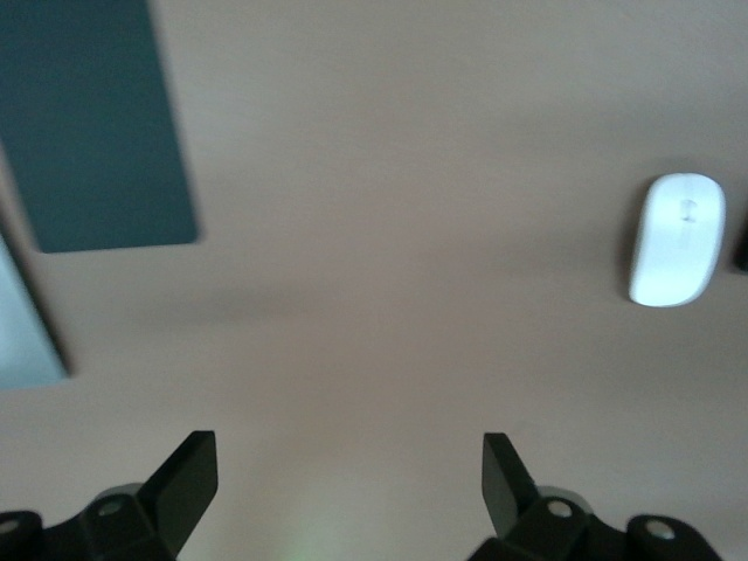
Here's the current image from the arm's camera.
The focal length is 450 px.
A gripper closing on the mouse needs an opening of about 64 millimeters.
The longest visible dimension of the mouse is 108 millimeters.
The 3D distance between the mat at [99, 130] and the mouse at [677, 240] comes to 473 millimeters.
